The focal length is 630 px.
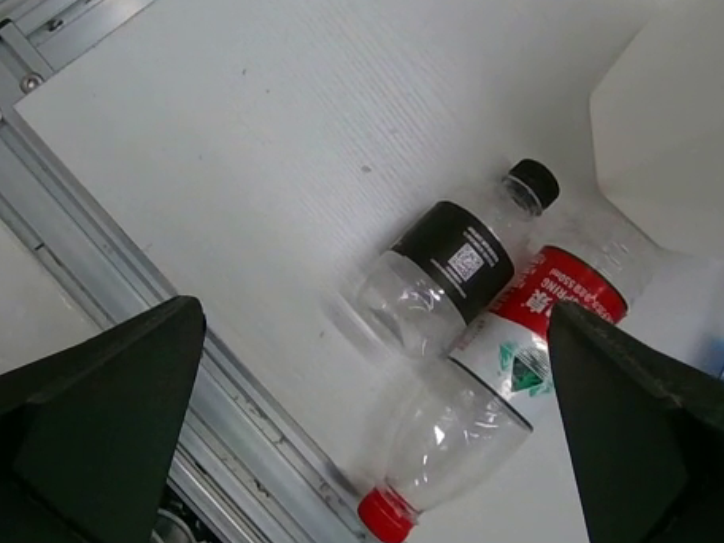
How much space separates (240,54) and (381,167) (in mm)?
107

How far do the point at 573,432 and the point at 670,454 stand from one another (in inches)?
1.90

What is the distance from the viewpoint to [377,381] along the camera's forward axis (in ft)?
1.27

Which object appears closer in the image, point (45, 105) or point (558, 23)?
point (45, 105)

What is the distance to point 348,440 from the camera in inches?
15.14

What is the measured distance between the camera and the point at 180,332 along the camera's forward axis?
140 millimetres

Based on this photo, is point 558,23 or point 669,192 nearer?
point 669,192

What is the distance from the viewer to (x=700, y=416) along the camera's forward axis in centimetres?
7.6

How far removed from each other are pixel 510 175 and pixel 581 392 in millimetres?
260

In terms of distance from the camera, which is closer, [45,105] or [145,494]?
[145,494]

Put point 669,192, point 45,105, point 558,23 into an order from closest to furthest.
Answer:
point 669,192, point 45,105, point 558,23

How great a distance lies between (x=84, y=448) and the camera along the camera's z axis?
0.10m

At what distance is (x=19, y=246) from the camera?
351 mm

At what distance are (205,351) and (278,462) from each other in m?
0.08

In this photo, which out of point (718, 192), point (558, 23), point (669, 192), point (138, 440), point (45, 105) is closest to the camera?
point (138, 440)

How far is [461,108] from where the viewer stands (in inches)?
15.23

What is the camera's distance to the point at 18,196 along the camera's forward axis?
1.173 ft

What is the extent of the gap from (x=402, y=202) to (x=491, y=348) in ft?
0.35

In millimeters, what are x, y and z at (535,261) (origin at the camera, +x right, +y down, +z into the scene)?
(102, -6, 361)

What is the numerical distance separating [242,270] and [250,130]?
0.08 metres

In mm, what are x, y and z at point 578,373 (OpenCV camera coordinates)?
(43, 20, 123)

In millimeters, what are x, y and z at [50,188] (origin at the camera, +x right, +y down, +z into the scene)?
(-177, -48, 359)

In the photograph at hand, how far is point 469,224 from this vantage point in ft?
1.09
